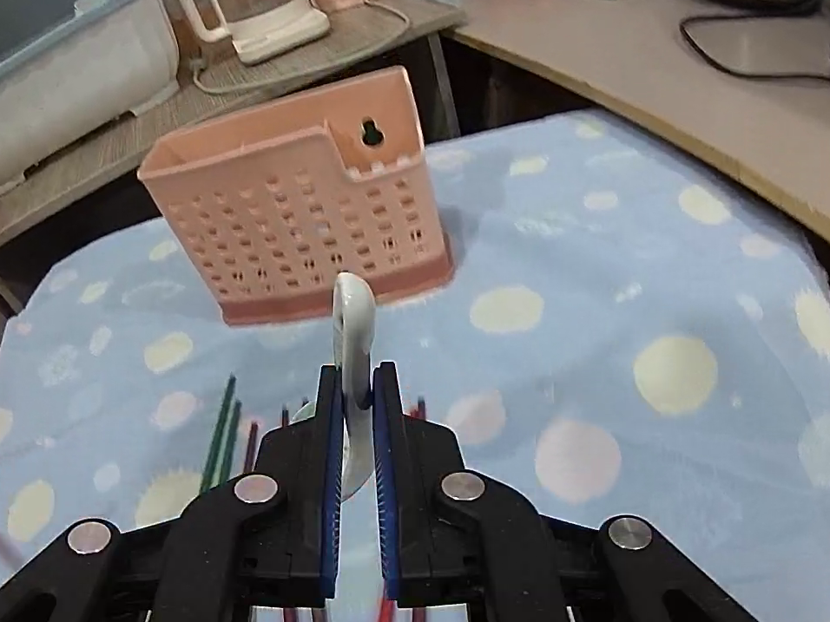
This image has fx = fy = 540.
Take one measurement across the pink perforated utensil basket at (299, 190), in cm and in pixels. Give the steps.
Physical size: about 15.6 cm
Edges: (267, 104), (322, 313)
Apparent size = sqrt((322 - 267)^2 + (313 - 104)^2) = 216 px
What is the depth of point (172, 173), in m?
0.323
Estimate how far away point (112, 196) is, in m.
0.678
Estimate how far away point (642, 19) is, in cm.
56.8
